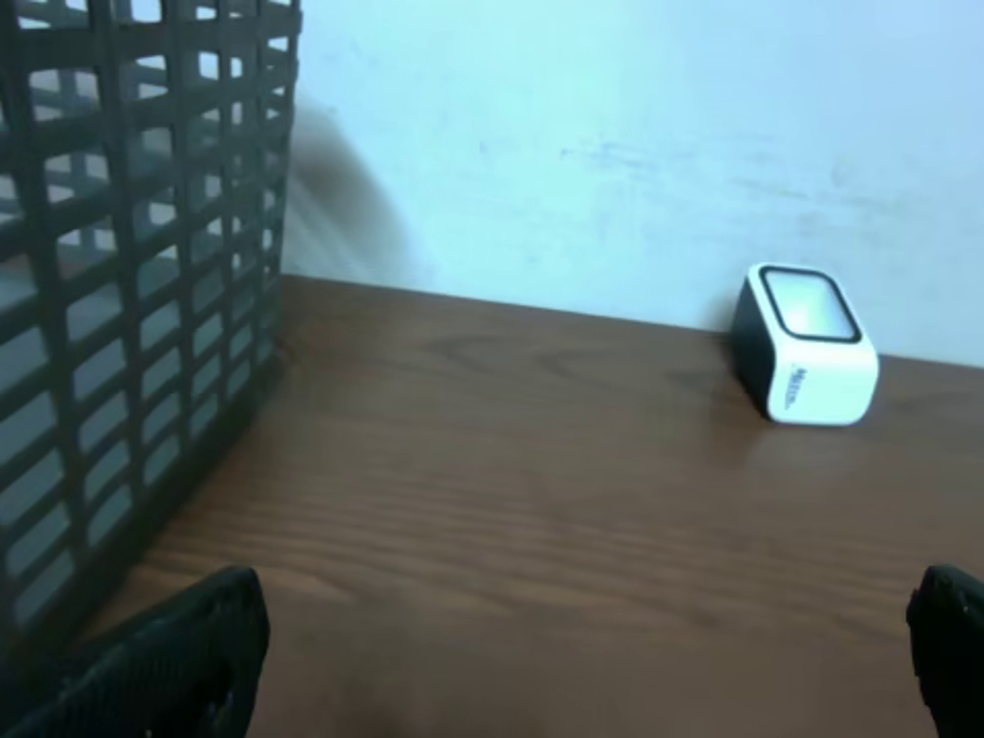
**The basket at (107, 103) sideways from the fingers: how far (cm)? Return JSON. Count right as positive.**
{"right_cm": -14.5}

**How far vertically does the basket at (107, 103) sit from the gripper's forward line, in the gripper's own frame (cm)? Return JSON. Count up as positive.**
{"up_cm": 5.7}

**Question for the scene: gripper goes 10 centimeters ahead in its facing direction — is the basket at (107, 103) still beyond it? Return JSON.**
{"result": true}

